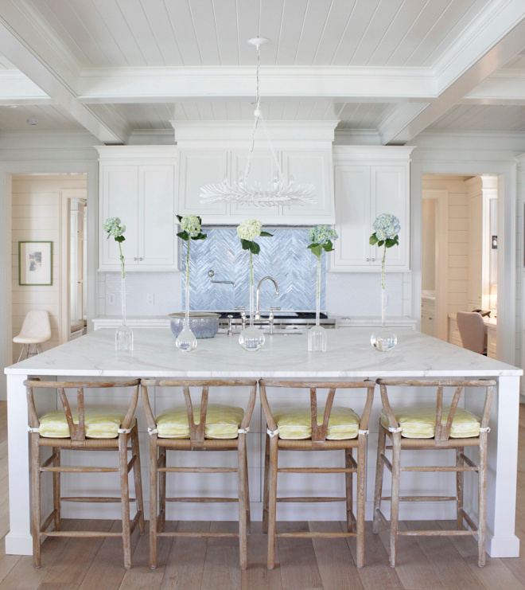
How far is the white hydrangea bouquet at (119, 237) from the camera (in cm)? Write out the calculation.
Edge pixels: (104, 223), (124, 278)
Real span ≈ 31.5 cm
Span in the image = √((124 − 104)² + (278 − 223)²) = 59 px
Focal length ≈ 510 px
Distance = focal length × real span ÷ span in the image = 510 × 31.5 ÷ 59 = 272.3 cm
